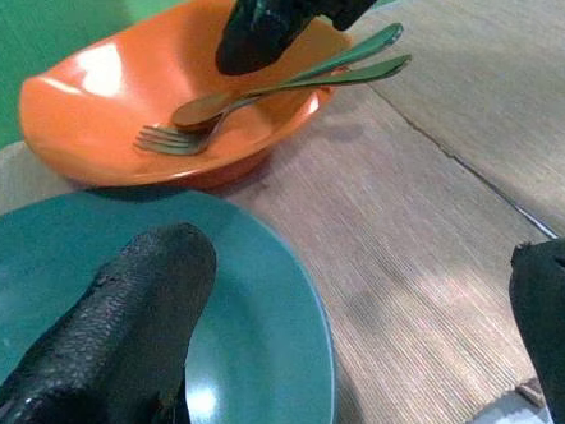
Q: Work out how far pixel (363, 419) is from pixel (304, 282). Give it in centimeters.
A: ~5.7 cm
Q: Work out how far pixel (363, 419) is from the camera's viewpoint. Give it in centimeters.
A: ~20.0 cm
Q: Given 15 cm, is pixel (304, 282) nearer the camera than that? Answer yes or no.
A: no
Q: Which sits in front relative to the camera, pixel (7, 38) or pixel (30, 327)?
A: pixel (30, 327)
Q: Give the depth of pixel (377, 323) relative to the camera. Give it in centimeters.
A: ~22.6 cm
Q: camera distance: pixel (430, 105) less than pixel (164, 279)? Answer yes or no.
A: no
